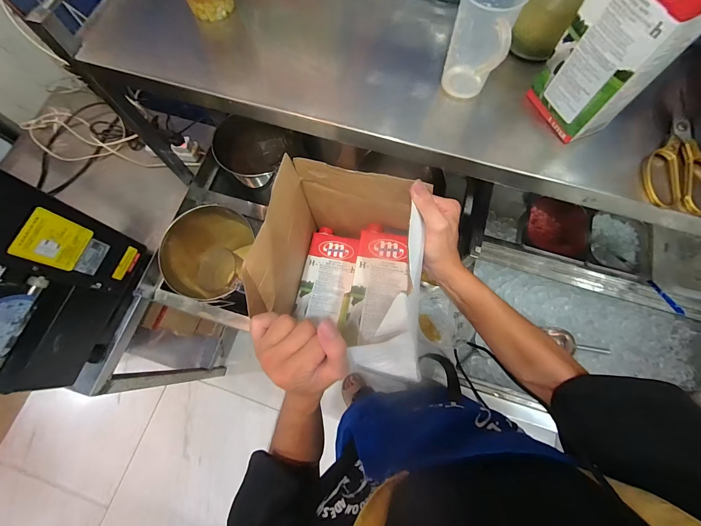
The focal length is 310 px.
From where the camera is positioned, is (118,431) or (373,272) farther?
(118,431)

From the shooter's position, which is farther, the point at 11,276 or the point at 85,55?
the point at 11,276

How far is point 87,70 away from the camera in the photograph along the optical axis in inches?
18.23

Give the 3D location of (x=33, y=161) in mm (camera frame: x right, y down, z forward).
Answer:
(-1029, -327, 1002)

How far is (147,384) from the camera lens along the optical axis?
0.92m

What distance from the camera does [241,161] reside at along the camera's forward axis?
2.709 feet

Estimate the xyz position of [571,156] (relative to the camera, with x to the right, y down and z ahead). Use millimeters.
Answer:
(374, -180, 523)

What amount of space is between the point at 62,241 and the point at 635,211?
0.90 m

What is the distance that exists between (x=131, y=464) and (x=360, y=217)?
1.59 metres

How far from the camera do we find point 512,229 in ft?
3.16

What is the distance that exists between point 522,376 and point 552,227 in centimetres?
62.5

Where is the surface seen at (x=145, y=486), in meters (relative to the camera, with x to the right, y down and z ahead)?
(-0.872, 0.948, 1.312)

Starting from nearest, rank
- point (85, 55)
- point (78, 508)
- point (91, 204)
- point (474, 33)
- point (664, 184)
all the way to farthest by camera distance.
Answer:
1. point (474, 33)
2. point (664, 184)
3. point (85, 55)
4. point (91, 204)
5. point (78, 508)

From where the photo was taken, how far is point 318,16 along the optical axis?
53.2cm

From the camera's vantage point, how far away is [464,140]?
1.463 ft

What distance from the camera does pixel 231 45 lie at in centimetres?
55.4

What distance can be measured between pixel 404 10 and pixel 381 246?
1.182 ft

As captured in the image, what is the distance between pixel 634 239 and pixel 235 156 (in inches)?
41.11

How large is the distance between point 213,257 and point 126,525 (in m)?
1.36

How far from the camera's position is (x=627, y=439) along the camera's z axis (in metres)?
0.30

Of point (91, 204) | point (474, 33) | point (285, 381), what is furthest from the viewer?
point (91, 204)

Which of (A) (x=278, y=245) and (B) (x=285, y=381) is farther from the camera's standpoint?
(A) (x=278, y=245)

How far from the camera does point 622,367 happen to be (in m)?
0.87
